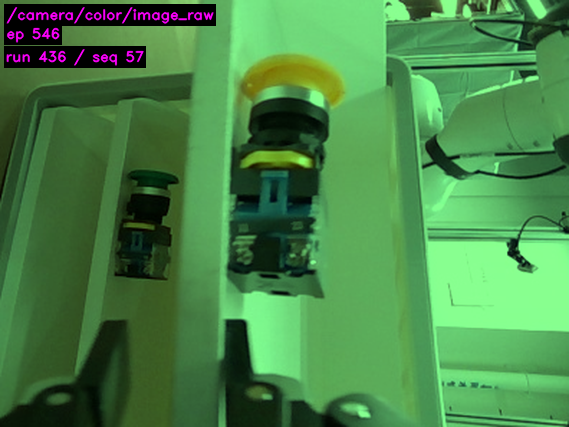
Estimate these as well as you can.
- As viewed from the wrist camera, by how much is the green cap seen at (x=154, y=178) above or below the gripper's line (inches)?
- 0.6 inches up.
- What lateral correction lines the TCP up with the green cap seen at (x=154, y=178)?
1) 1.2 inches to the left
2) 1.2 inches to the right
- 1
